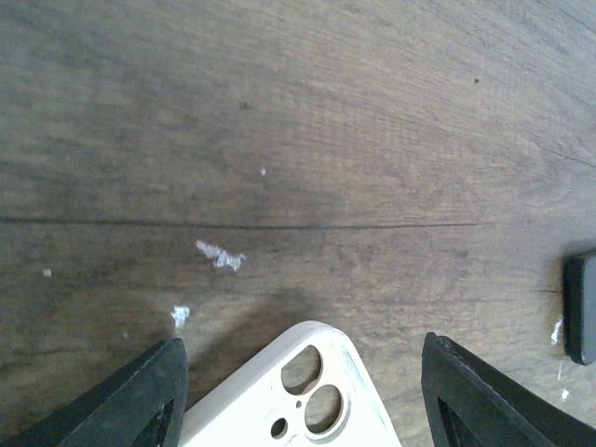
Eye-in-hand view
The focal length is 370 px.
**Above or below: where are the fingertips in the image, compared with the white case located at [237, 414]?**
above

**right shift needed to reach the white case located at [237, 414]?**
no

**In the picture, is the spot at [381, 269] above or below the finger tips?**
above

